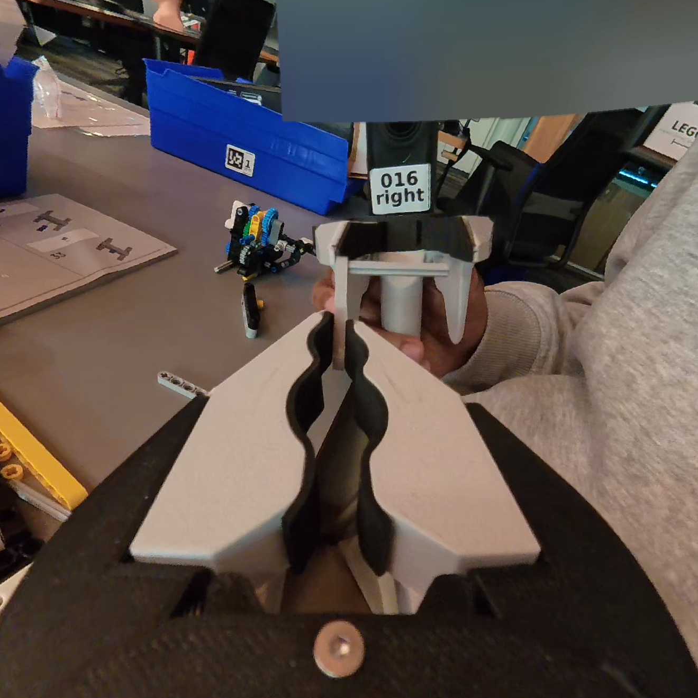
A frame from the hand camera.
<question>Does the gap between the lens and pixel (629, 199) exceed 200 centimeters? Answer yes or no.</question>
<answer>yes</answer>
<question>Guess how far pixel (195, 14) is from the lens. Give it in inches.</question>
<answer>127.7</answer>
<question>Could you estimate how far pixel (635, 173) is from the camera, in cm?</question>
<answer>382.4</answer>
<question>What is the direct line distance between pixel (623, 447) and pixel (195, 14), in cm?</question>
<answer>417.0</answer>
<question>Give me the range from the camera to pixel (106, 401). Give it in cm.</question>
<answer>22.3</answer>
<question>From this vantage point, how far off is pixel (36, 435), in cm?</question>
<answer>19.5</answer>
